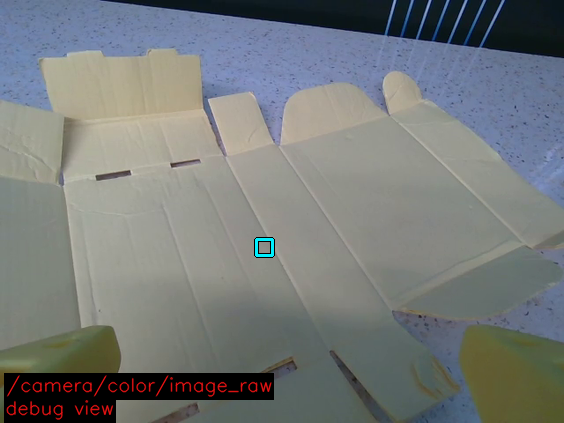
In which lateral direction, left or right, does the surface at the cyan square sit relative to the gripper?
left
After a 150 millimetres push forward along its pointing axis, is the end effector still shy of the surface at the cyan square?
No.
